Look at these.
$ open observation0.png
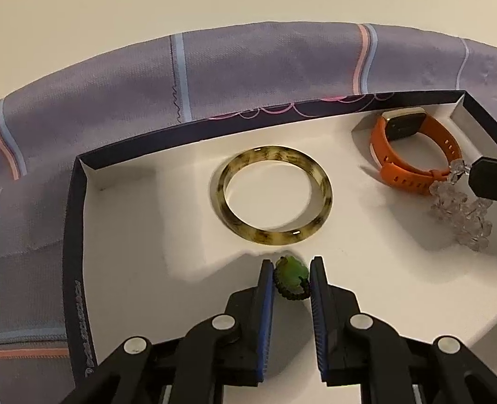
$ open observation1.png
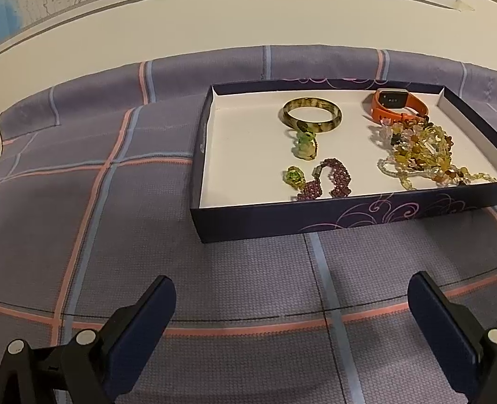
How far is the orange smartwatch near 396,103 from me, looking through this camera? 29.3cm
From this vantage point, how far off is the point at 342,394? 11.3cm
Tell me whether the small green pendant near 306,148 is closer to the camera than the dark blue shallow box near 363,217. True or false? false
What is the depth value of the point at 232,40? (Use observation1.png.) 35.0cm
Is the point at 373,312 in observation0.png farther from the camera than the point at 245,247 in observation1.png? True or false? false
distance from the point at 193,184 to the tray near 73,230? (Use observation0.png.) 7.2cm
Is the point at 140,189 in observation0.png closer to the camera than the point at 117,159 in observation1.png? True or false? true
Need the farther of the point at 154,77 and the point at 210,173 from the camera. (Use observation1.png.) the point at 154,77
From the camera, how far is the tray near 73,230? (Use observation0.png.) 12.1cm
